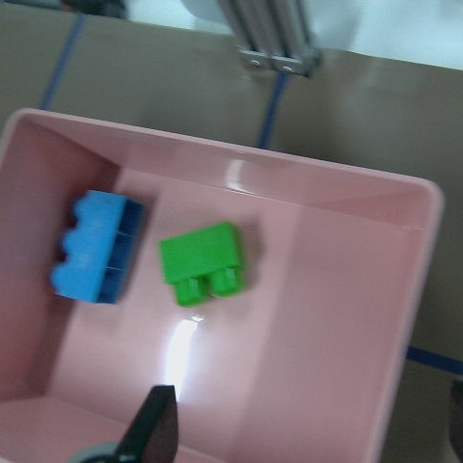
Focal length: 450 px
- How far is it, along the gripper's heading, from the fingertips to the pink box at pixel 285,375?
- 20.0 cm
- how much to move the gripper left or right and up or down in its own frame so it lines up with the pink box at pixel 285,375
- 0.6 cm left, 8.3 cm down
